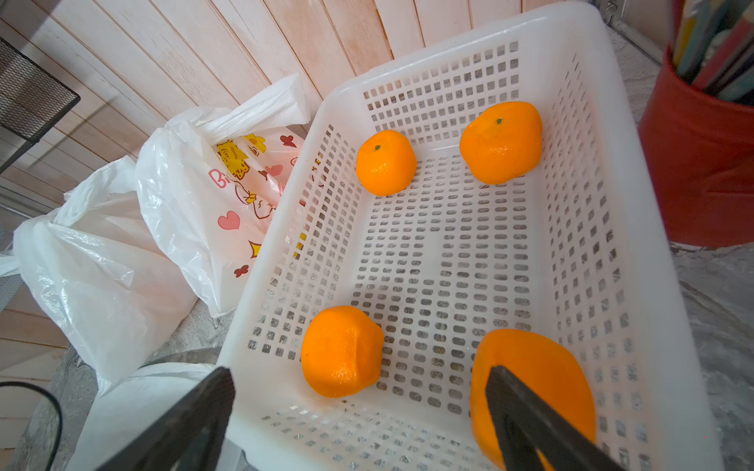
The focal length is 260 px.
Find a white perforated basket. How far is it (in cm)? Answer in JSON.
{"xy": [428, 62], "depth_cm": 28.3}
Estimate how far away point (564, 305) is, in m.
0.194
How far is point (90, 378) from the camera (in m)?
0.511
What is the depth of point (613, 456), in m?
0.124
